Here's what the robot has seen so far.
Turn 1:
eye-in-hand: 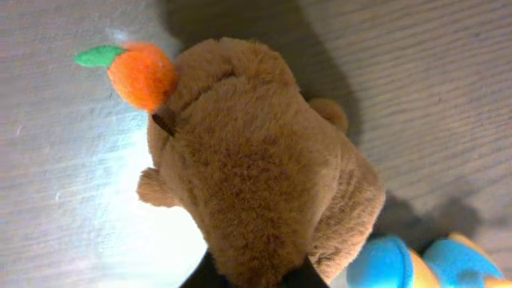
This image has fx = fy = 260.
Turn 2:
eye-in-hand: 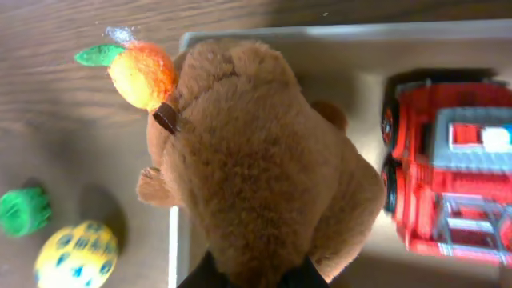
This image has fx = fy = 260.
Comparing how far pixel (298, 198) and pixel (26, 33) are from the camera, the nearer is pixel (298, 198).
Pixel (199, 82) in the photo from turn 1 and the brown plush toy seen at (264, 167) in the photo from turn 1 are 37 mm apart.
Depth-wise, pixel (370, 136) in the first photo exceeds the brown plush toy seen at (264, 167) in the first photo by 78 mm.
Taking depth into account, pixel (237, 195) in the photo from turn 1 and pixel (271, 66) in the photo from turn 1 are 44 mm apart.
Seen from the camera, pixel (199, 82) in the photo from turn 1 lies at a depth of 87 mm.
